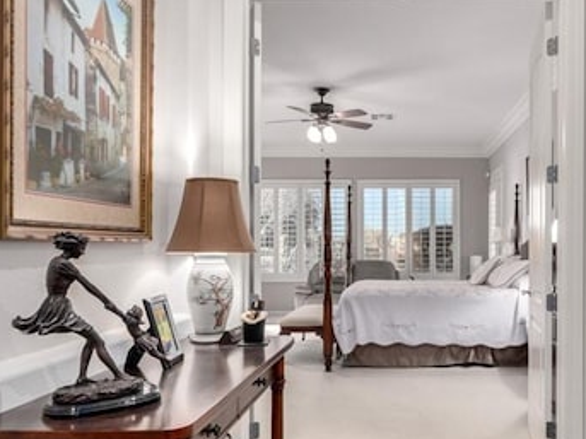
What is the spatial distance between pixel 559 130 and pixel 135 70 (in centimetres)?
182

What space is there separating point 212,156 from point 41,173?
1143 millimetres

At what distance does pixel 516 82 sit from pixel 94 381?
16.5ft

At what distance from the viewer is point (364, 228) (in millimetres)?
9201

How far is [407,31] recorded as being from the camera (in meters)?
4.20

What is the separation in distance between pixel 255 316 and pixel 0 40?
120 cm

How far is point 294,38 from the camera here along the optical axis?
4.52 metres

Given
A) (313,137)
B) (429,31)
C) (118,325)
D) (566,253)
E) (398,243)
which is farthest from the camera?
(398,243)

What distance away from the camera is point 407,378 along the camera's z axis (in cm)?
462

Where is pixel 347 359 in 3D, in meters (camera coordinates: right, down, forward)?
(0.53, 1.34, 5.18)

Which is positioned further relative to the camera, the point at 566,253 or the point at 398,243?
the point at 398,243

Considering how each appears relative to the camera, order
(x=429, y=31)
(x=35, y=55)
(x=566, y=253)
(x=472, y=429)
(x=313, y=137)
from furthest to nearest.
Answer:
(x=313, y=137), (x=429, y=31), (x=472, y=429), (x=566, y=253), (x=35, y=55)

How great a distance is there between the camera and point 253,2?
283cm

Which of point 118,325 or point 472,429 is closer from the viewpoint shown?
point 118,325

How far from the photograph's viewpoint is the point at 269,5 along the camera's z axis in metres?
3.96

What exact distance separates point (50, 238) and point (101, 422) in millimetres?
576

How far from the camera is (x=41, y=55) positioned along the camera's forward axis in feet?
5.33

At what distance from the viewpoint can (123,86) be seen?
81.7 inches

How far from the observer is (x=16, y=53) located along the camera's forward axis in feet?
5.00

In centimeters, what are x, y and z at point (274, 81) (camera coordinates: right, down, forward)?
(-15, -136, 567)

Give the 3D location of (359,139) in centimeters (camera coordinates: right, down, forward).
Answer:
(106, -123, 851)

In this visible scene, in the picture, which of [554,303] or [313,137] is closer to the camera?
[554,303]

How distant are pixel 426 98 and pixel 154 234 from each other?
4.42 metres
